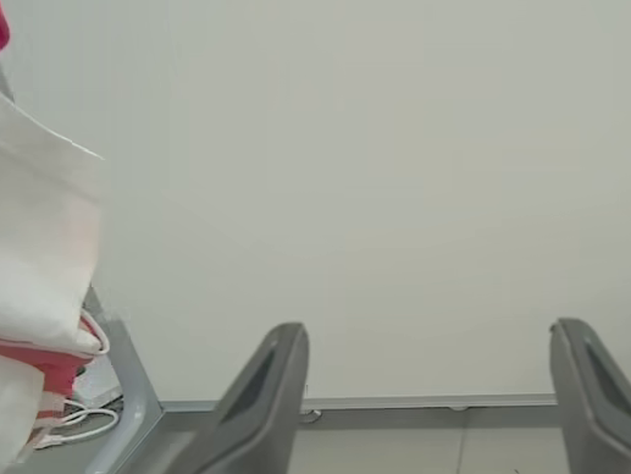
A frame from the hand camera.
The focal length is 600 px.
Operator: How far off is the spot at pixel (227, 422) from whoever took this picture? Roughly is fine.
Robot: 9 cm.
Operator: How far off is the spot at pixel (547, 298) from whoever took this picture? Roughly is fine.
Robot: 71 cm.
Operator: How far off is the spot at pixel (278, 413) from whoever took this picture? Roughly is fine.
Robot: 9 cm.
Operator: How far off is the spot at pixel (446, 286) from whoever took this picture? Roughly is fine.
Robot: 74 cm.
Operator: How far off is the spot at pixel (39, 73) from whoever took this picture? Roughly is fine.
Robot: 75 cm.
